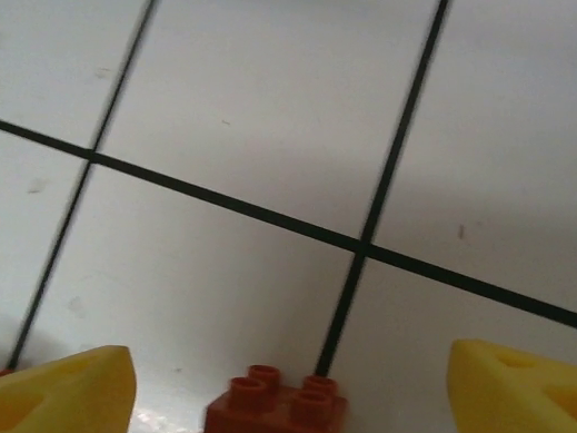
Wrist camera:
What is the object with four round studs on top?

It is a studded toy building brick.

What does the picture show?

A close view of a white tiled surface with dark grout lines, a reddish studded toy brick at the bottom, and yellow gripper fingers at the lower corners.

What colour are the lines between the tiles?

Very dark, nearly black

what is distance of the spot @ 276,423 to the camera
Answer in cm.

Roughly 10.1 centimetres.

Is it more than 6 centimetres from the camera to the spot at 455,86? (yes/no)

Yes.

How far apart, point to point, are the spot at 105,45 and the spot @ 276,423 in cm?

Roughly 14.1 centimetres.

